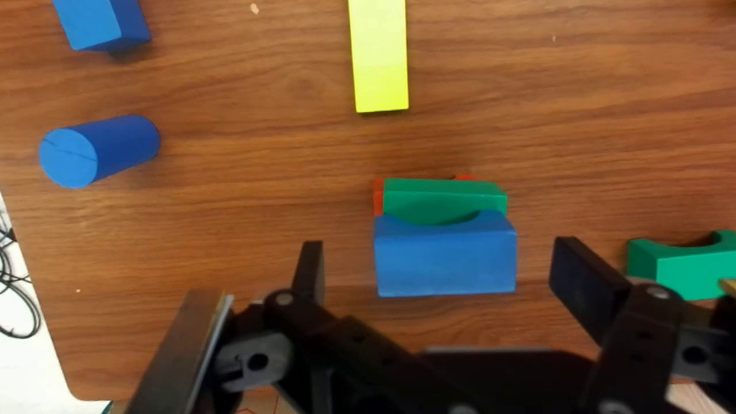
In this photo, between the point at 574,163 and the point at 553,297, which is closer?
the point at 574,163

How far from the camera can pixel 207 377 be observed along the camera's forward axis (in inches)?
3.46

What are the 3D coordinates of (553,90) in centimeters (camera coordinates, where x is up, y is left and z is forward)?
(7.0, -10.8, 24.8)

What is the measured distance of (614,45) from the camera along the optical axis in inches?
9.37

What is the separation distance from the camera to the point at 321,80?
25.1 centimetres

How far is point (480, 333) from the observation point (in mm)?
306

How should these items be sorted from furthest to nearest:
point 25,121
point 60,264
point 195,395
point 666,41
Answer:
point 60,264, point 25,121, point 666,41, point 195,395

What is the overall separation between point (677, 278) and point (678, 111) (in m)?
0.098

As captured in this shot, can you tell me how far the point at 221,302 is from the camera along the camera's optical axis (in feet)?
0.358

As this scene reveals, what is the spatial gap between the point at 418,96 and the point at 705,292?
20.5 cm

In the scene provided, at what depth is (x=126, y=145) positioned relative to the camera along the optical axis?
23.3 centimetres

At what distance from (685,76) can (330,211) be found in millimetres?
224

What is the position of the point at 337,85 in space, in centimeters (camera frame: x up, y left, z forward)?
(7.4, 1.9, 25.1)

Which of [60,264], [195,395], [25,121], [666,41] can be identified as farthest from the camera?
[60,264]

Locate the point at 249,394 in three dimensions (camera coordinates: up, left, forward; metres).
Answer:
(-0.147, 0.095, 0.334)

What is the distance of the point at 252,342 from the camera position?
0.110 metres

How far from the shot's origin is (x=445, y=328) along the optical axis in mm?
306

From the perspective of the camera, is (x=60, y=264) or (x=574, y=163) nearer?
(x=574, y=163)

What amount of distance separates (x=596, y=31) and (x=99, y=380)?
16.57 inches

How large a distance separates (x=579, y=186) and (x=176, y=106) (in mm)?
257

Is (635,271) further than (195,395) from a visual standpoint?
Yes

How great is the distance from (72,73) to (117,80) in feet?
0.090

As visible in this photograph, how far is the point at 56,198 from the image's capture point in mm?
283
